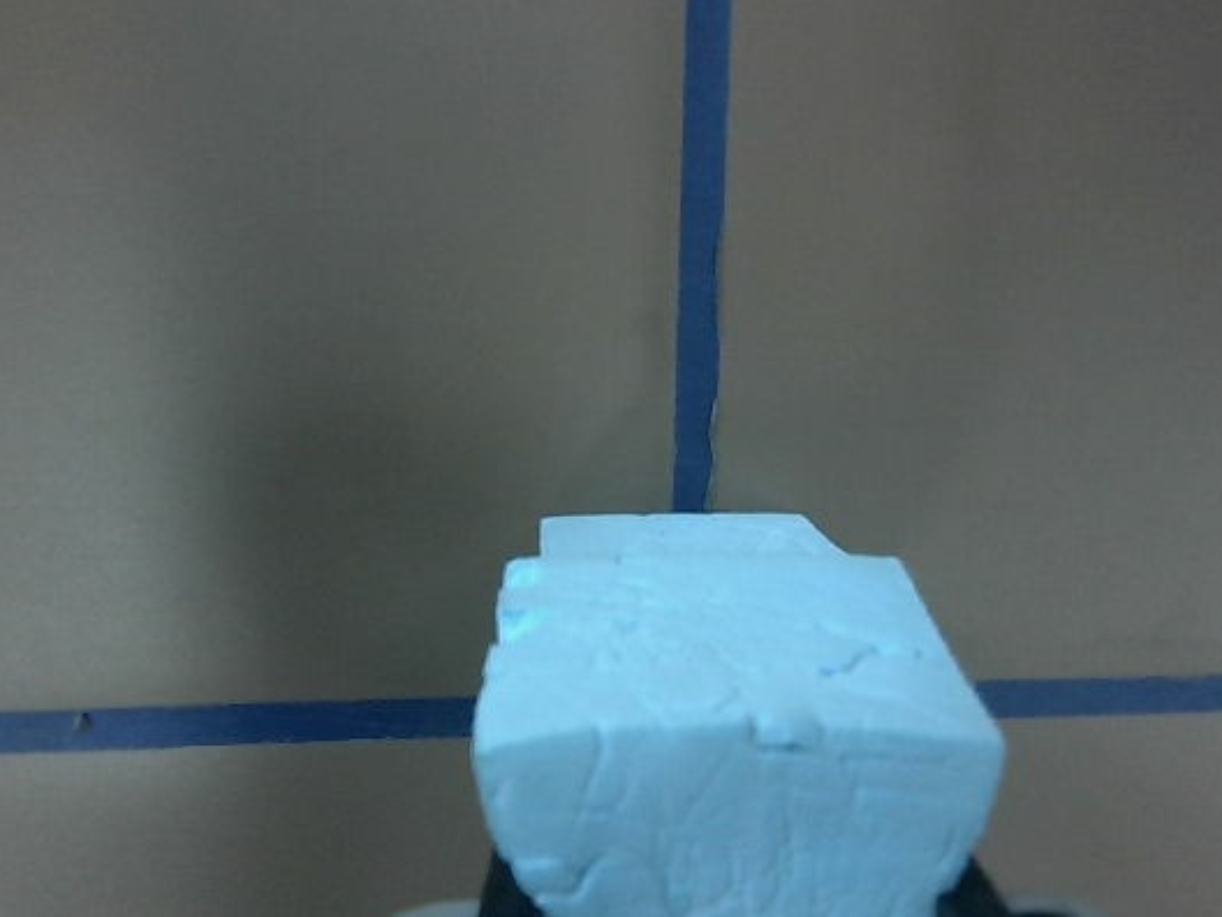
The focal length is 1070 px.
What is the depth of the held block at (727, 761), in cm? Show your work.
Physical size ~ 6.2 cm
Edges: (473, 761), (1003, 761)
Size in pixels = 1003 - 473 = 530 px
Distance = focal length * physical size / size in pixels = 1070 * 6.2 / 530 = 12.5 cm
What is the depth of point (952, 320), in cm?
24.8
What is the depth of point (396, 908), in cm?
25.9
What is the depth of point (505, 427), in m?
0.243
